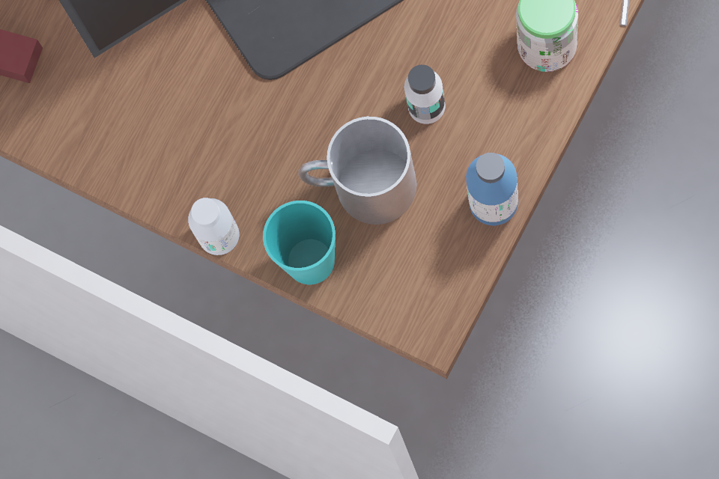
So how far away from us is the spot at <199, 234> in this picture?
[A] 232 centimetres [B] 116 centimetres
A
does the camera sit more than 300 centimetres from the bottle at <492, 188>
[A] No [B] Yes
A
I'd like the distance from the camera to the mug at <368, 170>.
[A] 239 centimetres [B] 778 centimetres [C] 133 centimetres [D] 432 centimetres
A
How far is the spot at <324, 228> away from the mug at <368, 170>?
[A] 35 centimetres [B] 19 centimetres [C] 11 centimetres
C
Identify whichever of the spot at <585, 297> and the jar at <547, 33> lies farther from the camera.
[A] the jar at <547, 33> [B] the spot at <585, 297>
B
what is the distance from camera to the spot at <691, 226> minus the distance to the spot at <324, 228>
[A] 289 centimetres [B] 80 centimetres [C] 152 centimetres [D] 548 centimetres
B
